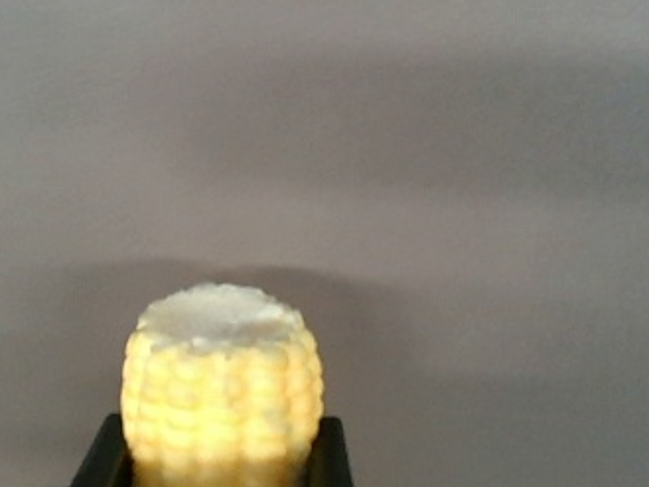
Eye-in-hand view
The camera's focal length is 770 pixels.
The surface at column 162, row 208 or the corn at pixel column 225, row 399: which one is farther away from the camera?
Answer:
the surface at column 162, row 208
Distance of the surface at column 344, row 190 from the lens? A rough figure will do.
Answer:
about 16 cm
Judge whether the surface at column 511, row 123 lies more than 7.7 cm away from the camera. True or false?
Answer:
true
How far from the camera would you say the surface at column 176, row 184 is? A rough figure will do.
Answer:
about 16 cm
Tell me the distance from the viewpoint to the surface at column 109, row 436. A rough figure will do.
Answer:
about 15 cm
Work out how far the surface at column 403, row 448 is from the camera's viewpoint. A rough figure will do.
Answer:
about 18 cm
